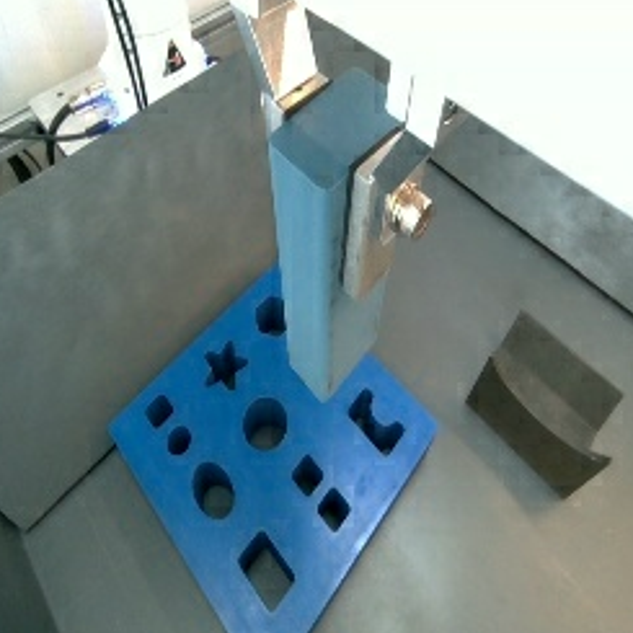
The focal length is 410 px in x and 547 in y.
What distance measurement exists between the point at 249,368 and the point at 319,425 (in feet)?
0.281

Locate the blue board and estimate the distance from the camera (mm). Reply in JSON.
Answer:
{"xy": [396, 476], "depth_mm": 371}

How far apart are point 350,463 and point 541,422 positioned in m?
0.188

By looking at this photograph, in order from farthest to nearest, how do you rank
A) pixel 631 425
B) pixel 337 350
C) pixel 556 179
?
1. pixel 556 179
2. pixel 631 425
3. pixel 337 350

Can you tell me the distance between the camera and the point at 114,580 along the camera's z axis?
367mm

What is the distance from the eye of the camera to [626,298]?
52.6 cm

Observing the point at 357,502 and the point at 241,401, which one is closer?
the point at 357,502

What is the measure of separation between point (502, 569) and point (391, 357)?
0.648 feet

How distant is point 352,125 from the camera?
0.129 meters

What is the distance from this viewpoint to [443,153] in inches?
25.31

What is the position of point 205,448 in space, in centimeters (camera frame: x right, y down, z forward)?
(-10.4, 9.3, 37.6)

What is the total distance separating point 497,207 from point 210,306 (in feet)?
1.406

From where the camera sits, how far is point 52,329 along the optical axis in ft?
1.240

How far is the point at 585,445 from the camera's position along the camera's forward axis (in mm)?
439

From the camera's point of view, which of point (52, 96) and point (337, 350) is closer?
point (337, 350)

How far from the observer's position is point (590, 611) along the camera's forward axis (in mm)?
372

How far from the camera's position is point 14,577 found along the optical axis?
33.9cm

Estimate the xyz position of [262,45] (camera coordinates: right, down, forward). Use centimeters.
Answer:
(-1.6, -6.1, 12.1)
